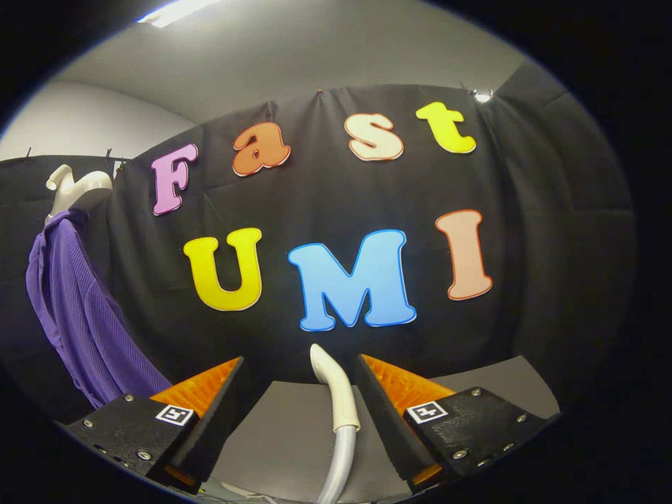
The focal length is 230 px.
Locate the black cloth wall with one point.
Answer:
(546, 245)

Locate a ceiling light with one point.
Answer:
[175,10]

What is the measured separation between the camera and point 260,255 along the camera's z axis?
69.8 centimetres

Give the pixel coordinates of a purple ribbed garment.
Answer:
[77,308]

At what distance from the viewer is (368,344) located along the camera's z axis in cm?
63.4

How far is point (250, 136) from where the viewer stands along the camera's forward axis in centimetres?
71.8

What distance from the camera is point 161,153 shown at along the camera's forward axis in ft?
2.407

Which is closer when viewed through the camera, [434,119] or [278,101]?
[434,119]

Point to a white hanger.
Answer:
(73, 187)

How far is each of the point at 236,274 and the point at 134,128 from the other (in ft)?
6.923

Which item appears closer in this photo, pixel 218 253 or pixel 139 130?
pixel 218 253

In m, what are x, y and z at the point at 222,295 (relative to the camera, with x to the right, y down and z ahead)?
(-0.381, 0.168, 0.699)

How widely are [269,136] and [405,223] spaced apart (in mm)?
589

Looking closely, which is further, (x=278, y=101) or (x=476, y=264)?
(x=278, y=101)

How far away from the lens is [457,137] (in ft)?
2.072

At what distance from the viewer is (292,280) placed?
0.679 metres

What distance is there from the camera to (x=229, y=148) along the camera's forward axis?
72.2cm

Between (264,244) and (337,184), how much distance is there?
31.5cm

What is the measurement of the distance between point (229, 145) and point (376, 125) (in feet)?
1.812

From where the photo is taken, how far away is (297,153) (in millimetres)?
706

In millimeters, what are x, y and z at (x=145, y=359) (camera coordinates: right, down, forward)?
(-255, 171, 199)
